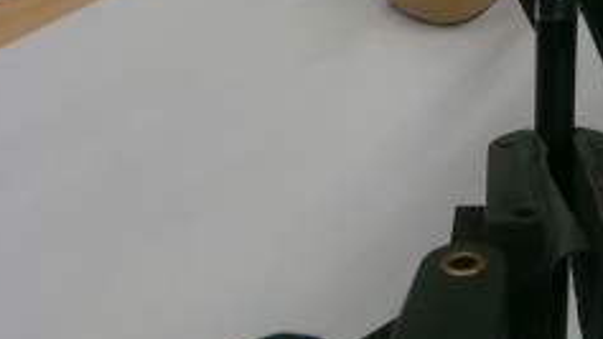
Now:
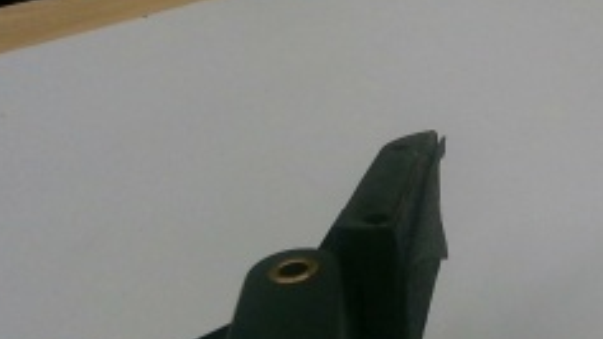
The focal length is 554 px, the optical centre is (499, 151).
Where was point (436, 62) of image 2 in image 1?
out of view
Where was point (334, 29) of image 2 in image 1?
out of view
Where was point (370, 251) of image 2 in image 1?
on the gripper
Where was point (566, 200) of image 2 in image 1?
out of view
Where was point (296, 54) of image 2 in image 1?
out of view
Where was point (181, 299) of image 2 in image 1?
out of view
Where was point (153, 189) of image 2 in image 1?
out of view
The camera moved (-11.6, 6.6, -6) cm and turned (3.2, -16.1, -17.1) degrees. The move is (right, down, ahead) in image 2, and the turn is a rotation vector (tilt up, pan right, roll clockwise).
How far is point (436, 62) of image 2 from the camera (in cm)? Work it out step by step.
Same point in image 1: out of view, so can't triangulate
Depth ≈ 30.7 cm
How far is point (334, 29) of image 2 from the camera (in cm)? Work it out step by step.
Same point in image 1: out of view, so can't triangulate
Depth ≈ 32.7 cm
